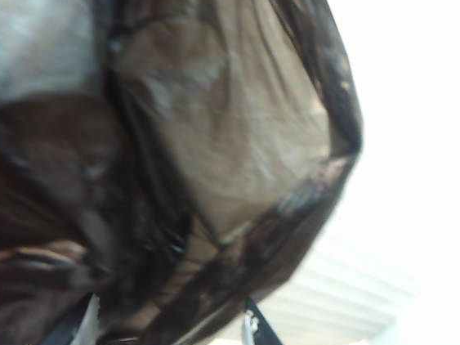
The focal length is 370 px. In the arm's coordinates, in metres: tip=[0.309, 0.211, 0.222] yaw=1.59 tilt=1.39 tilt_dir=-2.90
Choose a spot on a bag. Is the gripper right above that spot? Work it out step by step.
Bag: at (182, 127)
Spot straight below the gripper: (168, 304)
Gap right in the image ≈ 0.028 m
Gap up in the image ≈ 0.030 m
Image right, in the arm's axes = (cos(yaw), sin(yaw)) = (cos(1.59), sin(1.59)) = (-0.019, 1.000)
Image up, in the arm's axes = (-sin(yaw), cos(yaw)) = (-1.000, -0.019)
Move = gap right * image right + gap up * image up = 0.028 * (-0.019, 1.000) + 0.030 * (-1.000, -0.019) = (-0.031, 0.027) m
Target = tip + move = (0.309, 0.211) + (-0.031, 0.027) = (0.278, 0.238) m
Distance to move = sqrt((-0.031)^2 + 0.027^2) = 0.041 m
Lined up (within 0.02 m)? 0.041 >= 0.02, so no
